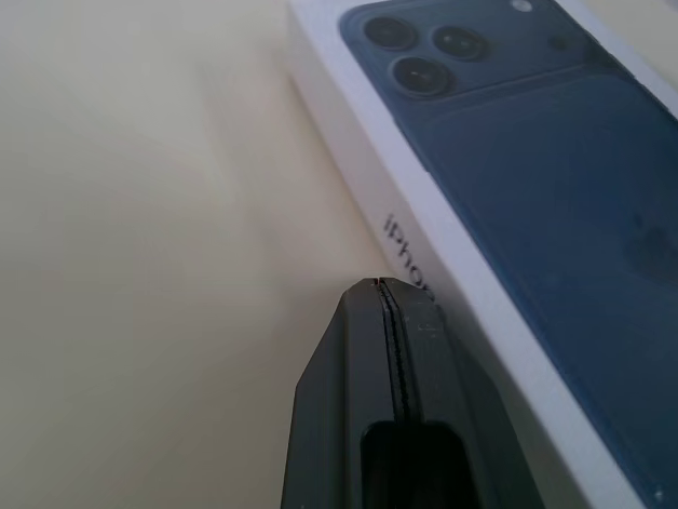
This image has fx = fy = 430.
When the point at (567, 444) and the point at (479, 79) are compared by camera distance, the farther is the point at (479, 79).
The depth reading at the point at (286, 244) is 0.106 metres.
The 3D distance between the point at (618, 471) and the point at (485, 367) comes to 0.026 metres.
